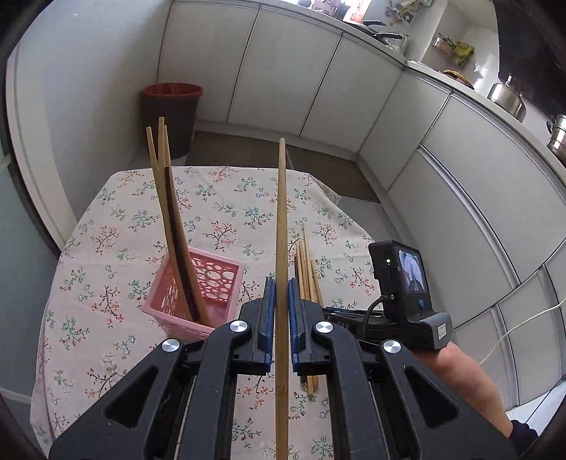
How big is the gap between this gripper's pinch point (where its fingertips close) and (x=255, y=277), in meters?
0.190

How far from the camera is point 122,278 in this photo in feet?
0.783

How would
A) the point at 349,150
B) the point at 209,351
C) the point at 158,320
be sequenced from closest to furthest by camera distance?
1. the point at 209,351
2. the point at 158,320
3. the point at 349,150

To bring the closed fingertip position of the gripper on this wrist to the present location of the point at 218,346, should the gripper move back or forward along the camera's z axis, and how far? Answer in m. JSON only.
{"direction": "back", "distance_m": 0.066}

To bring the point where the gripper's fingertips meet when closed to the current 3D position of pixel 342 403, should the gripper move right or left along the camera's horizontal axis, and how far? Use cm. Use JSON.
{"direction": "right", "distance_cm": 1.6}

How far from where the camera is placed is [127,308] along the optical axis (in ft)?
0.713

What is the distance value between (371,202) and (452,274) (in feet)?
1.878

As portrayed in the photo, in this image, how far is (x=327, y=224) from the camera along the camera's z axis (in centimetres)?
44.2

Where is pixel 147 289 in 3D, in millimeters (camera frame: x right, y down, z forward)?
(-182, 77, 245)

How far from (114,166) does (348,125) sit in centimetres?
116.6

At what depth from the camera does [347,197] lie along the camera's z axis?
3.382 feet

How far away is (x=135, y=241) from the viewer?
28.2cm

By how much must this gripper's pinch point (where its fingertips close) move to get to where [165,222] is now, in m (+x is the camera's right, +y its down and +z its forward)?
(-0.102, -0.043, 0.040)

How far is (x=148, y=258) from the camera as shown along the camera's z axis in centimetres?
27.5

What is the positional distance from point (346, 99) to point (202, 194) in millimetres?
986

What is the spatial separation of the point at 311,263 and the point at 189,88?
0.912 meters

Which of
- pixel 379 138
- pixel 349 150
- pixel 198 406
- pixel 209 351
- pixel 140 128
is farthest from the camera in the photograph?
pixel 349 150

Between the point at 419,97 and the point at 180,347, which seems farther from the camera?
the point at 419,97

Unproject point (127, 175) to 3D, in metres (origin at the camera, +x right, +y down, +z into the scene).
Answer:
(-0.320, -0.115, 0.354)

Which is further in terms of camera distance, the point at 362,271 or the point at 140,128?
the point at 140,128

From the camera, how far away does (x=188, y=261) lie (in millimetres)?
190

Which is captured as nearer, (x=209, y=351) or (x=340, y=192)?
(x=209, y=351)

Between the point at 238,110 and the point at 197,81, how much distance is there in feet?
0.872

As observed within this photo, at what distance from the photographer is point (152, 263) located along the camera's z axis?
27.2 centimetres

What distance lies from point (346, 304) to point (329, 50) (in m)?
1.064

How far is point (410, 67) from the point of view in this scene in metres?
0.741

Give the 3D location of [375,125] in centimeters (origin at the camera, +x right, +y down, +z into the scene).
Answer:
(53.8, -62.2, 108.7)
